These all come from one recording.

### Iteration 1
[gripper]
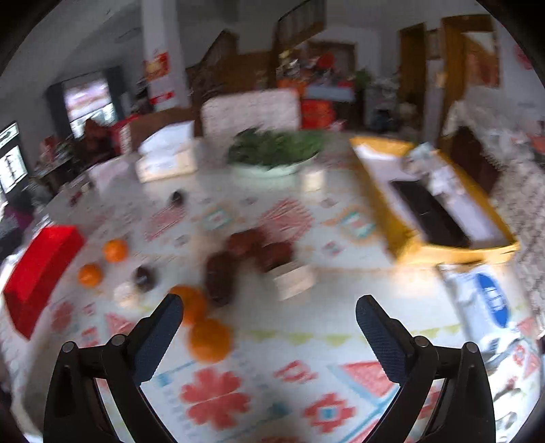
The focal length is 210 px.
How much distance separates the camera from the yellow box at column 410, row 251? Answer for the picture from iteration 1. The yellow box at column 410, row 251 sits about 6.4 inches away.
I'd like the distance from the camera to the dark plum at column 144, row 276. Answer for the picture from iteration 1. About 7.2 inches.

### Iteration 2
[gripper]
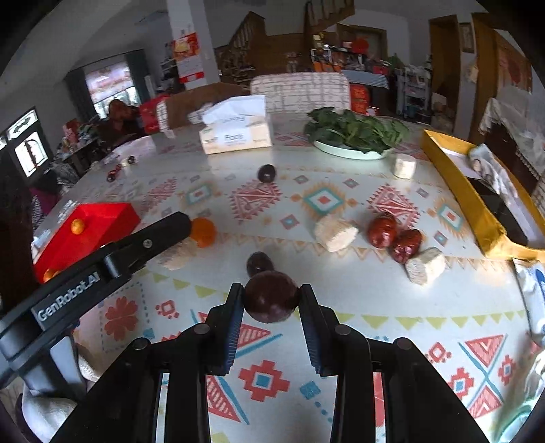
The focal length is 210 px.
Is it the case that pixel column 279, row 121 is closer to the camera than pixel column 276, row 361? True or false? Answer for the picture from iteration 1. false

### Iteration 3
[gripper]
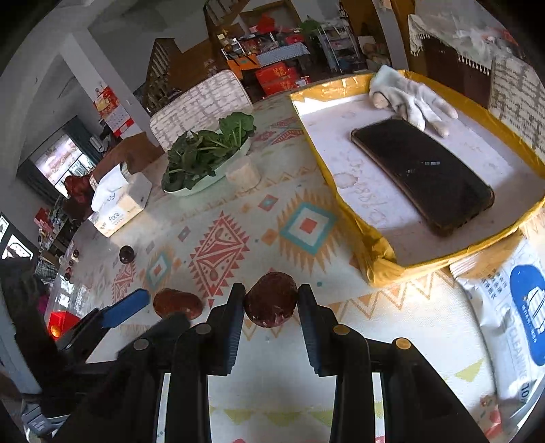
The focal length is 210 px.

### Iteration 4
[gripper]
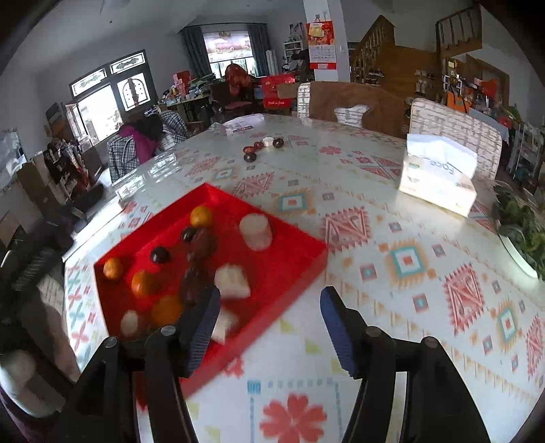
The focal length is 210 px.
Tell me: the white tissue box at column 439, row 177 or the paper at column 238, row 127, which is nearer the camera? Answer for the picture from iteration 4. It's the white tissue box.
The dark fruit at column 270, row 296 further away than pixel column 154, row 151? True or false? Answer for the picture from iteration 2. false
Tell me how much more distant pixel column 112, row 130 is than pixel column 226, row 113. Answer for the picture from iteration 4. Approximately 17.6 inches.
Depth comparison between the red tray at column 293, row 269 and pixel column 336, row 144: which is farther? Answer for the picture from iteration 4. Pixel column 336, row 144, it's more distant.
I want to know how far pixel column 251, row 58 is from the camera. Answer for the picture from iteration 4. It's 163.6 inches away.
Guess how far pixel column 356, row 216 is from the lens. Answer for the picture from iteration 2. About 8.6 inches from the camera.
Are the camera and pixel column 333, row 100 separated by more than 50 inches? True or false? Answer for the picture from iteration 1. true
